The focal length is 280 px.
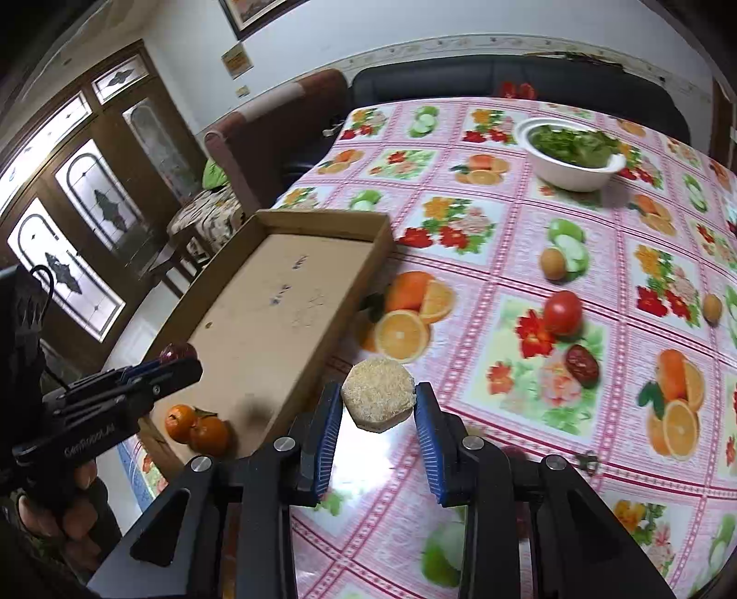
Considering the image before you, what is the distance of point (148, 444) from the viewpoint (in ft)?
0.576

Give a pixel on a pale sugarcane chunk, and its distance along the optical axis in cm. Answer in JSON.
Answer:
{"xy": [379, 400], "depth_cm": 11.1}

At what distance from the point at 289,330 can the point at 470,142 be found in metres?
0.379

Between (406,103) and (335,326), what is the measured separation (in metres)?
0.476

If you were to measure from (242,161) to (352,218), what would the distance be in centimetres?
116.9

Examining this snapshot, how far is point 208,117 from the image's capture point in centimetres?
202.0

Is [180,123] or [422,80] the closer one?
[422,80]

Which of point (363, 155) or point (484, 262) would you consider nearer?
point (484, 262)

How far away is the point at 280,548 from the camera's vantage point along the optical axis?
0.127ft

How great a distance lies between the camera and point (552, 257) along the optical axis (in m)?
0.197

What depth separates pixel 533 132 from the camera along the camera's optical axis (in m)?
0.271

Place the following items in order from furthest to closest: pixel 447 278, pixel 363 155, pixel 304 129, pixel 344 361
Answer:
pixel 304 129
pixel 363 155
pixel 447 278
pixel 344 361

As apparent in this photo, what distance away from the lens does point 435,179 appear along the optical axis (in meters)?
0.337

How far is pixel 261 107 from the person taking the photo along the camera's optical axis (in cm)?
101.3

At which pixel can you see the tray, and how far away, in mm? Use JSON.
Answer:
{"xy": [286, 304], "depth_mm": 270}

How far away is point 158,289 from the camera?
2.218 metres

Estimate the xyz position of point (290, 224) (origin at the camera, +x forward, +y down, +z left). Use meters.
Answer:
(0.330, -0.115, 0.107)

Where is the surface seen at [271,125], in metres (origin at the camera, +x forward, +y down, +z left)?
(1.092, -0.945, 0.518)

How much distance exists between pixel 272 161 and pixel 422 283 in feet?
4.394

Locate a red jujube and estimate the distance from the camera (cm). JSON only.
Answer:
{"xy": [583, 362], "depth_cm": 15.0}

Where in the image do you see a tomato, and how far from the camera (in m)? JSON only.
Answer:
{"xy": [563, 312], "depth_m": 0.165}
